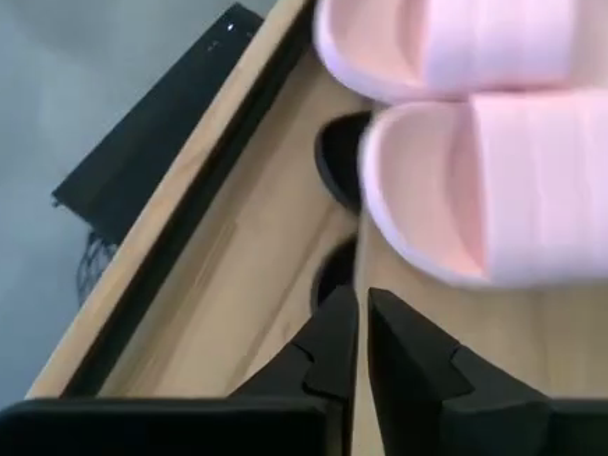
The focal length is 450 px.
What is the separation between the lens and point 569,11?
9.00 inches

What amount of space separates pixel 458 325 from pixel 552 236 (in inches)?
2.81

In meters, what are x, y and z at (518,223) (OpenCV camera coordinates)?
(0.104, -0.002, 0.214)

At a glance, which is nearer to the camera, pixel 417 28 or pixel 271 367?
pixel 271 367

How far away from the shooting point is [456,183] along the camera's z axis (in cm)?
23.2

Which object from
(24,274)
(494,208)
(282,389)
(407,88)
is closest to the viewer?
(282,389)

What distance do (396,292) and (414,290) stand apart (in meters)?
0.011

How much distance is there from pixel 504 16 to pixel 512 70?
2.8 centimetres

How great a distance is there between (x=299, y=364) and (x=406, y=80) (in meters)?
0.216

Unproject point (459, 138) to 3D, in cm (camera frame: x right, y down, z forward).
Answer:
(8.2, -4.7, 23.5)

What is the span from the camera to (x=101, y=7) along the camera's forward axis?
3.961ft

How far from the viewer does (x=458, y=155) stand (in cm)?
23.4

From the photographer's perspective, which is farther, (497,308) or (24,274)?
(24,274)

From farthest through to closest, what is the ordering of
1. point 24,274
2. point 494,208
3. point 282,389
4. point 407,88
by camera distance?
1. point 24,274
2. point 407,88
3. point 494,208
4. point 282,389

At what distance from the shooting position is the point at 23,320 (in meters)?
1.050

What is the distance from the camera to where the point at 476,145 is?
0.753 ft

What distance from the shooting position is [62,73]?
45.75 inches

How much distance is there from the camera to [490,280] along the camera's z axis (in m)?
0.223

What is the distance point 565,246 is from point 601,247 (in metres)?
0.018

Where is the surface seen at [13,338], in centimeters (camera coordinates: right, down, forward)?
(-65.3, 24.8, 104.1)

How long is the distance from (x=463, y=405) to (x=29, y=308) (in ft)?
3.941

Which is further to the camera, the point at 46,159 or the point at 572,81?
the point at 46,159

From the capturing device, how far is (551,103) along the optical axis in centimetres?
22.1
